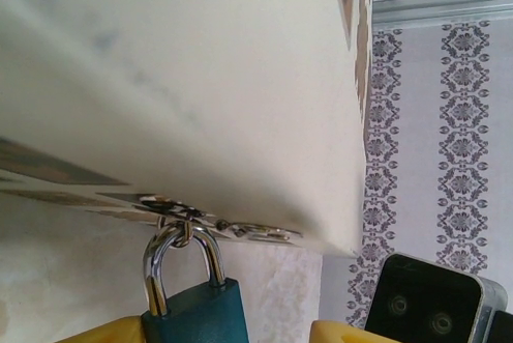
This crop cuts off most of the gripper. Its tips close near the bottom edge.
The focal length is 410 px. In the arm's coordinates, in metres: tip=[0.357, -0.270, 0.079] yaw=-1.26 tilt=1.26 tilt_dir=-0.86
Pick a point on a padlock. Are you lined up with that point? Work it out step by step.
Padlock: pixel (195, 331)
Spot straight below the gripper: (225, 337)
Offset right in the image ~ -0.007 m
Offset up in the image ~ 0.003 m
Image right, in the arm's axes = (cos(yaw), sin(yaw)) = (cos(-1.26), sin(-1.26)) = (0.306, -0.952)
Image up, in the arm's axes = (-sin(yaw), cos(yaw)) = (0.952, 0.306)
Move = offset right * image right + offset up * image up = -0.007 * (0.306, -0.952) + 0.003 * (0.952, 0.306) = (0.001, 0.008) m
Target = tip + move = (0.357, -0.270) + (0.001, 0.008) = (0.358, -0.262) m
Length of the move = sqrt(0.001**2 + 0.008**2) = 0.008 m
Lined up (within 0.02 m)? 0.008 < 0.02, so yes
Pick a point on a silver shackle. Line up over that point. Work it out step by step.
Silver shackle: pixel (154, 266)
Spot straight below the gripper: (225, 337)
Offset right in the image ~ -0.008 m
Offset up in the image ~ 0.017 m
Image right, in the arm's axes = (cos(yaw), sin(yaw)) = (cos(-1.26), sin(-1.26)) = (0.306, -0.952)
Image up, in the arm's axes = (-sin(yaw), cos(yaw)) = (0.952, 0.306)
Move = offset right * image right + offset up * image up = -0.008 * (0.306, -0.952) + 0.017 * (0.952, 0.306) = (0.014, 0.013) m
Target = tip + move = (0.357, -0.270) + (0.014, 0.013) = (0.371, -0.257) m
Length of the move = sqrt(0.014**2 + 0.013**2) = 0.019 m
Lined up already (within 0.02 m)? 0.019 < 0.02, so yes
